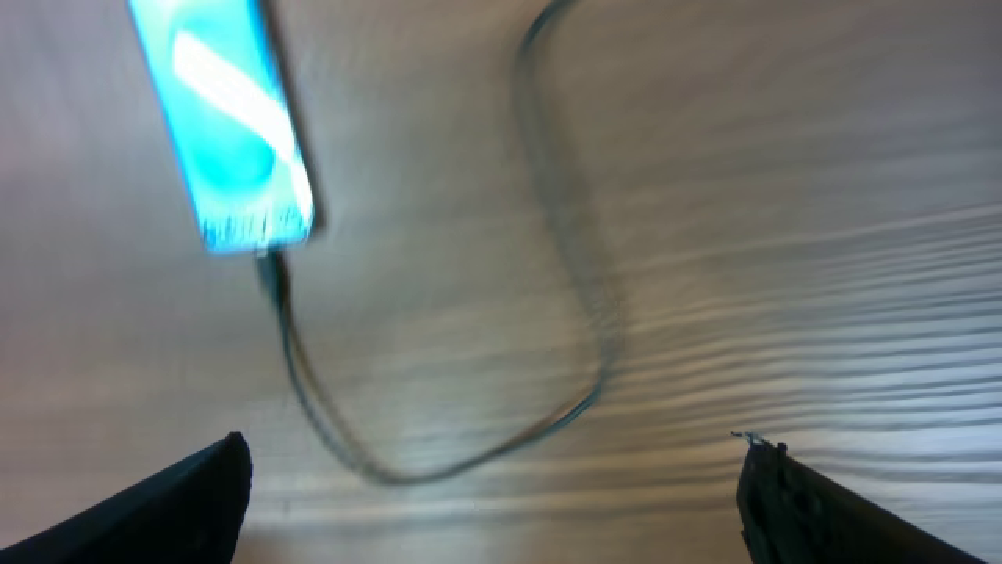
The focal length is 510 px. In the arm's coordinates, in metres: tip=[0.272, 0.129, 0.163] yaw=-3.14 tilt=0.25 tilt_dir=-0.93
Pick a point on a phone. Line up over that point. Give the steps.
Phone: at (204, 36)
Spot straight below the gripper: (548, 273)
Gap right in the picture ≈ -0.174 m
Gap up in the picture ≈ 0.116 m
Picture right, in the arm's axes = (cos(yaw), sin(yaw)) = (cos(-3.14), sin(-3.14)) = (-1.000, -0.002)
Picture up, in the arm's axes = (-sin(yaw), cos(yaw)) = (0.002, -1.000)
Move = gap right × picture right + gap up × picture up = -0.174 × (-1.000, -0.002) + 0.116 × (0.002, -1.000) = (0.174, -0.116) m
Goal = tip + move = (0.272, 0.129) + (0.174, -0.116) = (0.446, 0.013) m
Length of the move = √(0.174² + (-0.116)²) = 0.209 m
Lined up to begin with (within 0.02 m)? 0.209 ≥ 0.02, so no
